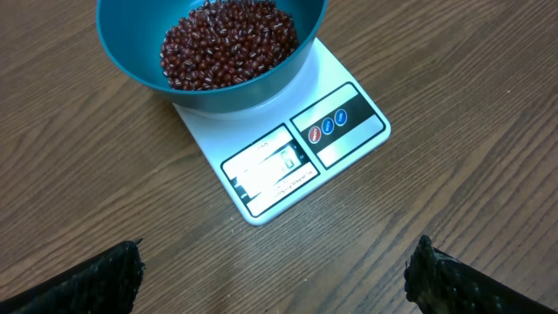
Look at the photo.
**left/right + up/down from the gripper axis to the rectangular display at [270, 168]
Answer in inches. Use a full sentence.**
The sideways and vertical offset from the gripper's axis to the rectangular display at [270, 168] is 0.3in left and 1.7in down.

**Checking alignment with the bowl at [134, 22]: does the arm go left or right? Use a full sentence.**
To line up with the bowl at [134, 22], the gripper must shift left.

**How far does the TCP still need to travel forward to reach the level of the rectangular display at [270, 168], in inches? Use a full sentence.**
The forward offset of the rectangular display at [270, 168] from the gripper's fingertips along the tool axis is 5.7in.

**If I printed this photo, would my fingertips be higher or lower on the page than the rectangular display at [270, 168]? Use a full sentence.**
In the photo, the fingertips appear lower than the rectangular display at [270, 168].

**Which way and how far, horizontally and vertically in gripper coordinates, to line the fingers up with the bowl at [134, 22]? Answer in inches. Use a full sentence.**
In gripper coordinates, pointing the fingers straight at the bowl at [134, 22] calls for a shift of 4.8in left and 2.8in up.

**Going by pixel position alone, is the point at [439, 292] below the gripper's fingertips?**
Yes.

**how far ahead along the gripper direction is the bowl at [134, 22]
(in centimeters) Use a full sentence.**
Projected onto the approach axis, the distance from the fingertips to the bowl at [134, 22] comes to 18.9cm.

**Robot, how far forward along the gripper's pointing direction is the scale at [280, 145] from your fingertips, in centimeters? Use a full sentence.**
Measured along the approach axis, the fingertips are short of the scale at [280, 145] by 15.8cm.

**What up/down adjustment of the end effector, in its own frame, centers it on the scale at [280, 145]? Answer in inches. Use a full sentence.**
The up/down move of the end effector in its own frame that lines it up with the scale at [280, 145] is 1.1in down.

